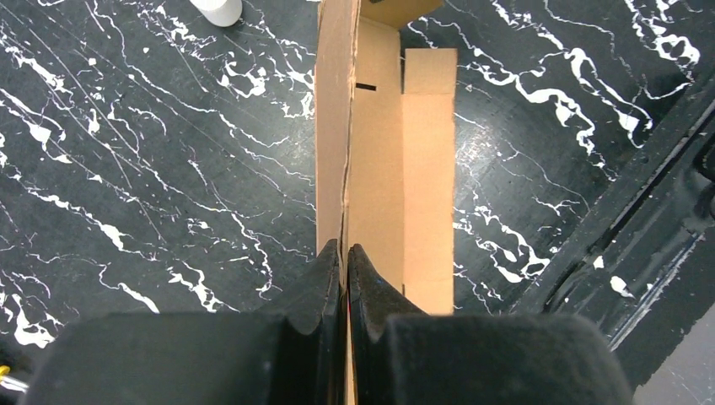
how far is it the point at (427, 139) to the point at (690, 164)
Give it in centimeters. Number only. 25.4
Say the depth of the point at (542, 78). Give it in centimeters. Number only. 32.9
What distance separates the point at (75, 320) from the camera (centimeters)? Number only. 34.1
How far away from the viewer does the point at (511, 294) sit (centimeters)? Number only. 34.8
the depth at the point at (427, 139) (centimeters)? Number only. 33.1
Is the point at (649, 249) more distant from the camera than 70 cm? nope
